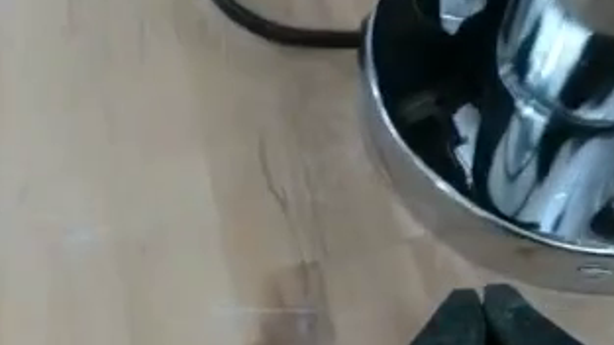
Is pixel (305,24) nearer the camera than pixel (328,197), or is it the reverse?
pixel (328,197)

Work out how far pixel (85,40) is from the camera's viewpoint.
17.5 cm

Give the range difference of pixel (83,157) relative to pixel (565,48).
4.2 cm

From the camera, how far is pixel (46,332)?
13.2 cm

What's the z-distance of pixel (195,281) from the camera?
13.5 cm

